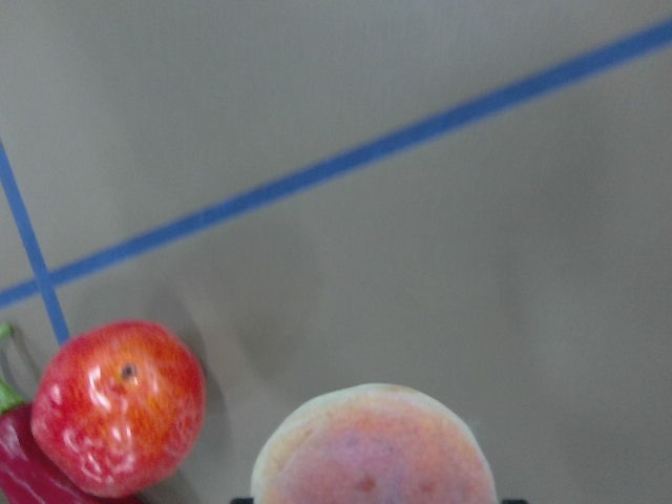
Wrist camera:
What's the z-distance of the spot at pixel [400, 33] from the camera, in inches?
8.9 inches
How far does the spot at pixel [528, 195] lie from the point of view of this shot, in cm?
22.2 centimetres
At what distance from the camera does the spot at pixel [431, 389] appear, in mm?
241 millimetres
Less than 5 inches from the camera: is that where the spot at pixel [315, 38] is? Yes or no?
no
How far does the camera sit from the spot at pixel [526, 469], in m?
0.234 metres
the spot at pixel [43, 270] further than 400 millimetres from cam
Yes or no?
no
